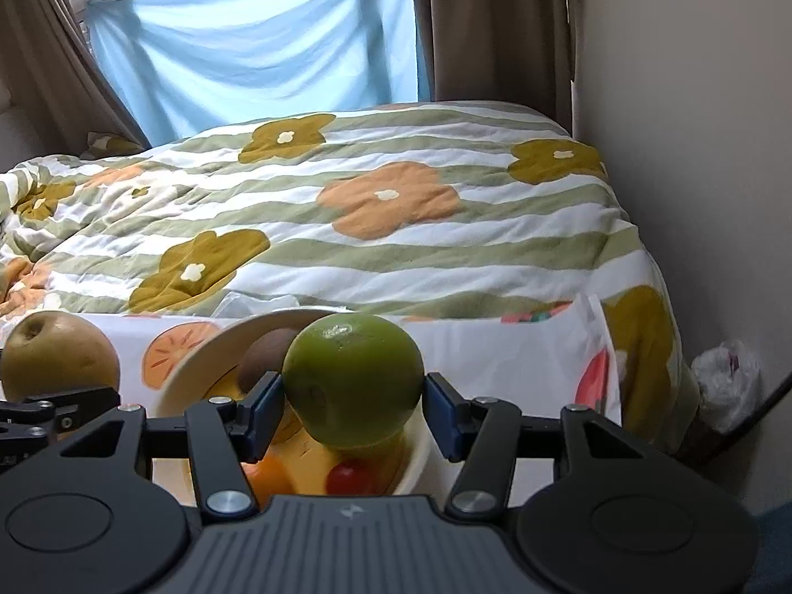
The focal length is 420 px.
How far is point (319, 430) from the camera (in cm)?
13.3
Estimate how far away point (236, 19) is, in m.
1.293
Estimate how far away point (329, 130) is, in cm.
111.7
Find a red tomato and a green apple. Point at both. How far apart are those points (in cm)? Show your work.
Red tomato: pixel (351, 477), depth ≈ 22.7 cm
Green apple: pixel (351, 371), depth ≈ 12.7 cm
Difference across the image ≈ 8.7 cm
Depth difference = 22.7 − 12.7 = 10.0 cm
Total distance = √(difference across the image² + depth difference²) = √(8.7² + 10.0²) = 13.3 cm
